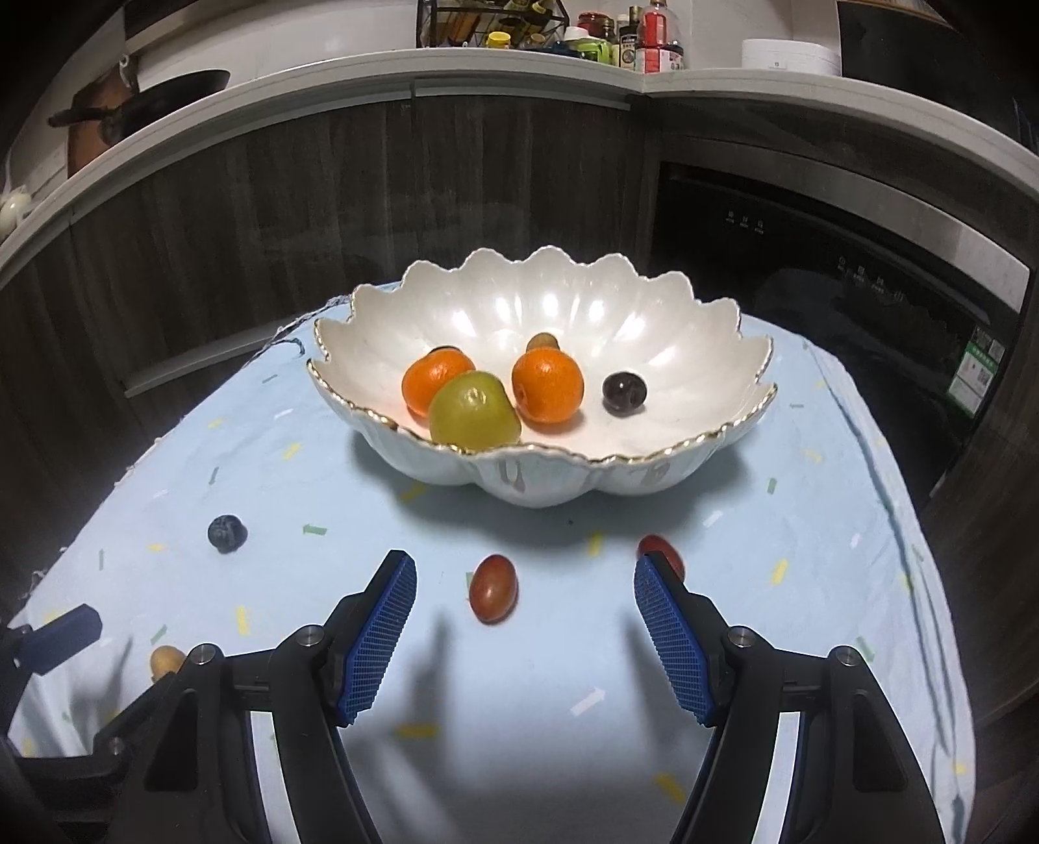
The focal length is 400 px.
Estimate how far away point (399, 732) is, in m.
0.11
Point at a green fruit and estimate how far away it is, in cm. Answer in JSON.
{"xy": [471, 411], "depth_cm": 18.7}
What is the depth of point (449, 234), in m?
0.54
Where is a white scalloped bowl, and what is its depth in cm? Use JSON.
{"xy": [611, 317], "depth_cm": 32.0}
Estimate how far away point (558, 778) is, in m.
0.10
